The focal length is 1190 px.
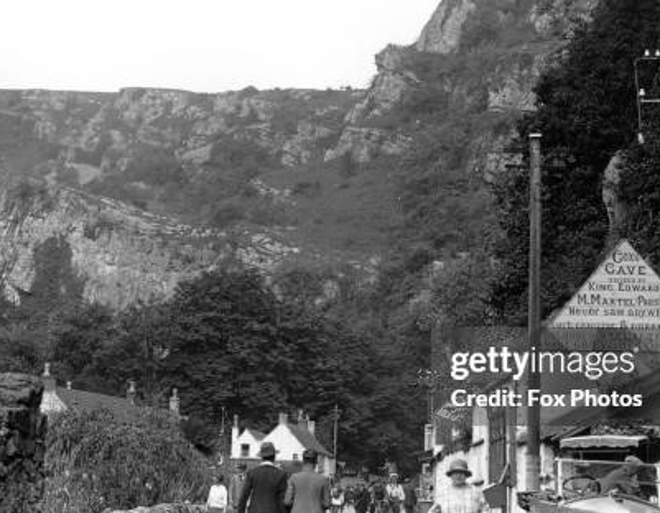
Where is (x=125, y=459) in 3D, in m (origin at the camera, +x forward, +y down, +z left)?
(19.67, 3.35, 3.36)

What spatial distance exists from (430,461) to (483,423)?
27.5 m

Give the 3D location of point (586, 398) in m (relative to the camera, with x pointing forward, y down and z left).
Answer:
(21.75, 2.60, -4.69)

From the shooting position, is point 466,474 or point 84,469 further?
point 84,469

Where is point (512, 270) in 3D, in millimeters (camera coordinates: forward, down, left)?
(37954, 446, -5828)

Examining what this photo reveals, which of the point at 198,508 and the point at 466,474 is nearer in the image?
the point at 466,474

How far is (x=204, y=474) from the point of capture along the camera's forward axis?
27398mm

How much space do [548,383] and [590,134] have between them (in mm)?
16968

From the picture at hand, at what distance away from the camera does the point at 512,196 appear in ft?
136

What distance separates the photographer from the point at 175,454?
77.4 ft

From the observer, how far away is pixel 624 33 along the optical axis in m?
39.9

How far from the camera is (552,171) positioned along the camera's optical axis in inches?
1570

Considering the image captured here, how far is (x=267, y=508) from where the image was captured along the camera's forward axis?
13429 millimetres

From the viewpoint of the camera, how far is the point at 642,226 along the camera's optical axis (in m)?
31.5

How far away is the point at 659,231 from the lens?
30078 mm

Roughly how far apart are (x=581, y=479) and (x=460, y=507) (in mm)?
1622

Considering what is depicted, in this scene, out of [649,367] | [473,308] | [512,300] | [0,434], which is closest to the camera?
[0,434]

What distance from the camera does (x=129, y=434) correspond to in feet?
67.2

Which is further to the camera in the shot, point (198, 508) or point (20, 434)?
point (198, 508)

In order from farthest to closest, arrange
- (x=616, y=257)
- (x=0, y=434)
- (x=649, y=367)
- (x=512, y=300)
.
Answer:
(x=512, y=300) > (x=649, y=367) > (x=616, y=257) > (x=0, y=434)

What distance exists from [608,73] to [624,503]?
30666 mm

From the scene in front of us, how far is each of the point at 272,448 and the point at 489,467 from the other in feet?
75.5

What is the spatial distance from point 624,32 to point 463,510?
30.6m
